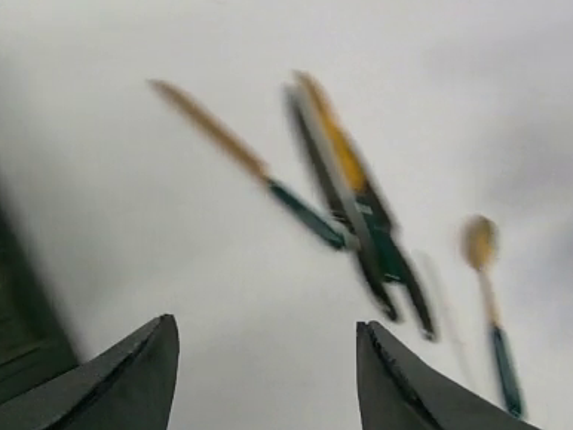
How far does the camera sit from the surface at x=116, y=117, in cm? 43.2 cm
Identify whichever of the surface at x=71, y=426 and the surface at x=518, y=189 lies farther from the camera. the surface at x=518, y=189
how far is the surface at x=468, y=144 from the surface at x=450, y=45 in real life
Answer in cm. 10.4 cm
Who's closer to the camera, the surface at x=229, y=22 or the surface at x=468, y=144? the surface at x=229, y=22
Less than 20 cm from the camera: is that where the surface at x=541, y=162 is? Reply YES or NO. NO
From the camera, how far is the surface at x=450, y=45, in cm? 59.0 cm
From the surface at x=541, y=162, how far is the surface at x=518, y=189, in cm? 4.8 cm
